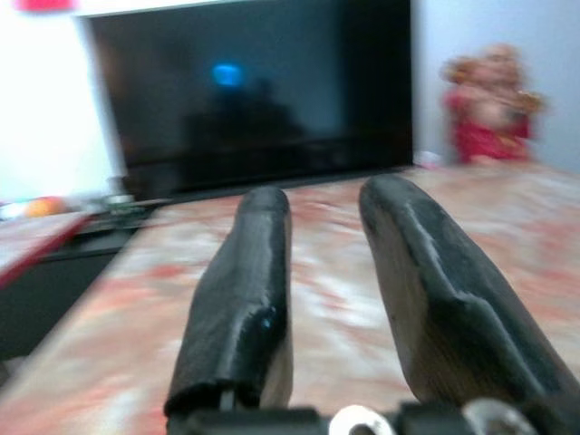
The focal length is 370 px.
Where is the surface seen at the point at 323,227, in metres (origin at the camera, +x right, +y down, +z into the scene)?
(0.061, 0.023, 0.629)

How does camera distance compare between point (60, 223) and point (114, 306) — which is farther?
point (60, 223)

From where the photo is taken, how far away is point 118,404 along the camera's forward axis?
29.8cm

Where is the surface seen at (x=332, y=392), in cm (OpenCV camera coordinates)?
(3.4, 13.4, 27.5)

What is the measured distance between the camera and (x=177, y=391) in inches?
2.42

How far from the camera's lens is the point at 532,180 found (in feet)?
2.72

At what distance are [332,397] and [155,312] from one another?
249 millimetres

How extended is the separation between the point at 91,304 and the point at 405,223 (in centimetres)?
50.1

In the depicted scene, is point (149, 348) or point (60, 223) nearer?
point (149, 348)

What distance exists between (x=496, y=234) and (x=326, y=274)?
0.25m

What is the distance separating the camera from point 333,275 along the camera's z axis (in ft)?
1.48

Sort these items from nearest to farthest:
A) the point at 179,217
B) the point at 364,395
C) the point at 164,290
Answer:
the point at 364,395 < the point at 164,290 < the point at 179,217

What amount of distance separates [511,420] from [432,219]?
0.113ft

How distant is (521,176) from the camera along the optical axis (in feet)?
2.81

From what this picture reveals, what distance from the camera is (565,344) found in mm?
293

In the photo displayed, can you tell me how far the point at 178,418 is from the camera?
6.1cm

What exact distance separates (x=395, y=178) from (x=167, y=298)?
420 mm

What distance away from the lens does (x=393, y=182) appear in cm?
9.2

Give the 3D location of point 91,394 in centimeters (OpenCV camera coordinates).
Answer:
(-16.8, 15.4, 31.3)

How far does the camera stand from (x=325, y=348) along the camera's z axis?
1.071 feet

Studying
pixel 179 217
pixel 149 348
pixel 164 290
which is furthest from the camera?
pixel 179 217
